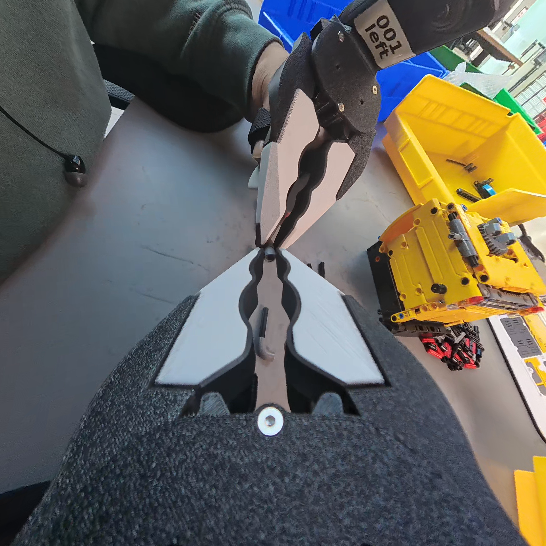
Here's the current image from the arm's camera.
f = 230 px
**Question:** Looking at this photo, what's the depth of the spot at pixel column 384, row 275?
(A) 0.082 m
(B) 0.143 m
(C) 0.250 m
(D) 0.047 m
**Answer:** (C)

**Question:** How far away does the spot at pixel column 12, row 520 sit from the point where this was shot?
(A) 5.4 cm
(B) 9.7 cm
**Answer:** (B)

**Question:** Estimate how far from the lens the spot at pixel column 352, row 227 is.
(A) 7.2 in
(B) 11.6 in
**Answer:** (B)

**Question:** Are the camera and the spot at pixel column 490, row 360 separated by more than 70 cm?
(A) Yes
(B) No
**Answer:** (B)

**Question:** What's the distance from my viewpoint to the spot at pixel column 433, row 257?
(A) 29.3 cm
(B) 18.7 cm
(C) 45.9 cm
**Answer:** (B)

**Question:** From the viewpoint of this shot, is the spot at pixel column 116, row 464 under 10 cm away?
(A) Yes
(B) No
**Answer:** (A)

